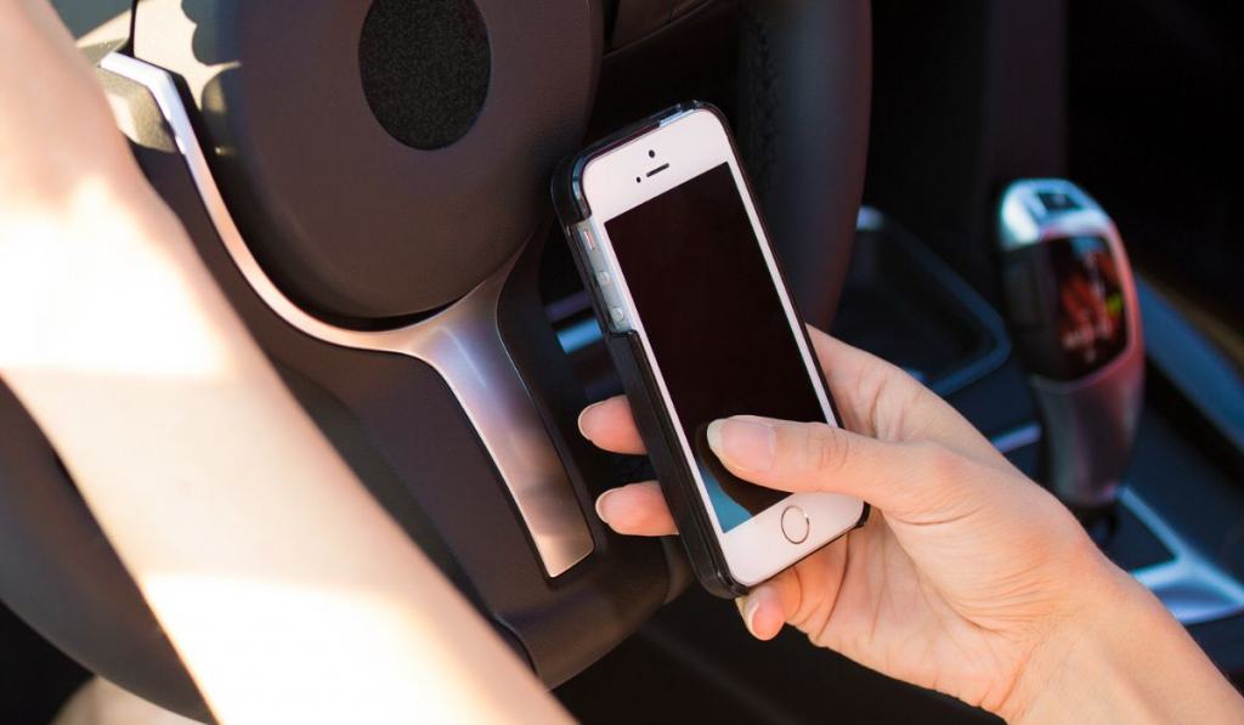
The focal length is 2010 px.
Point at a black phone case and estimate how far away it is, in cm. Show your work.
Location: (645, 378)
Endpoints: (593, 147), (717, 594)
Apparent size = √((717 − 593)² + (594 − 147)²) = 464 px
Physical size ≈ 12.0 cm
Distance = focal length × physical size / apparent size = 2010 × 12.0 / 464 = 52.0 cm
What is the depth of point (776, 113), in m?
0.554
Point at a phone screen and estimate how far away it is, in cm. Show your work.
Location: (714, 322)
Endpoints: (674, 188), (764, 509)
Apparent size = √((764 − 674)² + (509 − 188)²) = 333 px
Physical size ≈ 8.7 cm
Distance = focal length × physical size / apparent size = 2010 × 8.7 / 333 = 52.5 cm
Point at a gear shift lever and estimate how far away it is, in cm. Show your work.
Location: (1074, 333)
Endpoints: (1049, 179), (1101, 510)
Apparent size = √((1101 − 1049)² + (510 − 179)²) = 335 px
Physical size ≈ 11.9 cm
Distance = focal length × physical size / apparent size = 2010 × 11.9 / 335 = 71.4 cm
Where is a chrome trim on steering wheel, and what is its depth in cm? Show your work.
Location: (424, 341)
Endpoints: (103, 61), (592, 542)
Apparent size = √((592 − 103)² + (542 − 61)²) = 686 px
Physical size ≈ 17.8 cm
Distance = focal length × physical size / apparent size = 2010 × 17.8 / 686 = 52.2 cm
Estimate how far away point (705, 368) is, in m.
0.520
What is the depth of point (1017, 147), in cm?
76.1
